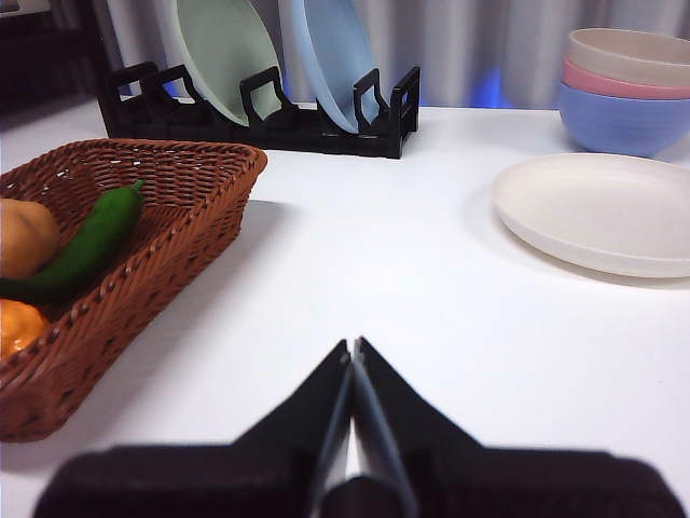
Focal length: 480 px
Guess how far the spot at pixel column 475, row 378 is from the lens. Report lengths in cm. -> 27.1
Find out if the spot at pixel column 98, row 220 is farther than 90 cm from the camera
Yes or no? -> No.
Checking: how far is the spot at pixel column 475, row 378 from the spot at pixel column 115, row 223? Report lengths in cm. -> 26.9
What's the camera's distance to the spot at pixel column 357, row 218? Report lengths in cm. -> 44.4
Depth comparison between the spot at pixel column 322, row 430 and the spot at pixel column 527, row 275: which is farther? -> spot at pixel column 527, row 275
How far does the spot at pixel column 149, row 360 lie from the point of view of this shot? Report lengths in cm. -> 29.2
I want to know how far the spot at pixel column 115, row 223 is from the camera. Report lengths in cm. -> 35.2
